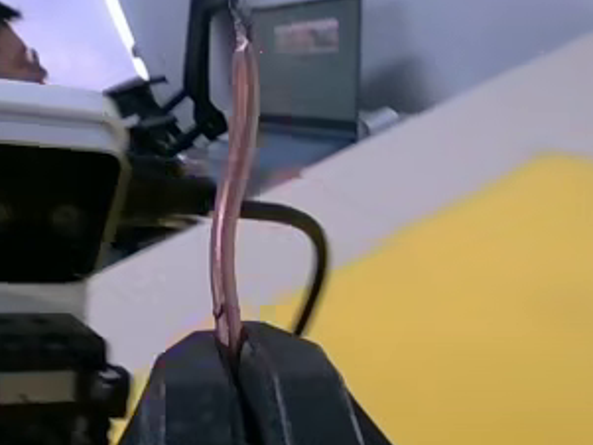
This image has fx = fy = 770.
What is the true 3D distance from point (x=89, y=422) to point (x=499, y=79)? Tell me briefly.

Just about 78 centimeters.

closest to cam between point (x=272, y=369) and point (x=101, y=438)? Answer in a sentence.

The nearer one is point (x=272, y=369).

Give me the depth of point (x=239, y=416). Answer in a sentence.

It's roughly 7 centimeters from the lens.

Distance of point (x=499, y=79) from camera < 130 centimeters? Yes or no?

yes

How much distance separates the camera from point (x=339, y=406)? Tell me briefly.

Estimated at 8 centimeters.

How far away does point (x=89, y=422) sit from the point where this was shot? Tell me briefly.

19 centimeters.

